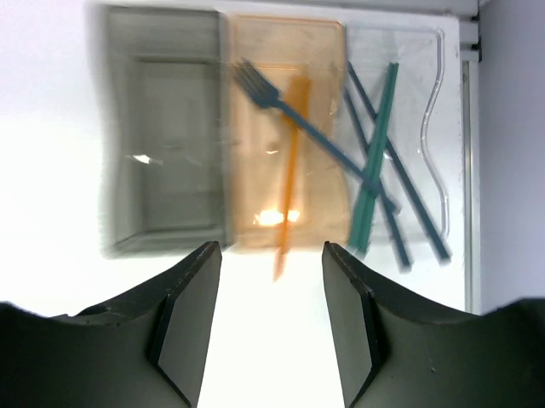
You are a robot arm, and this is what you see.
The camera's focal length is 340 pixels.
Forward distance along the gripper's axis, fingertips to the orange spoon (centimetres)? 19.1
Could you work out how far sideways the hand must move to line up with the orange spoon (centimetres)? 2.5 right
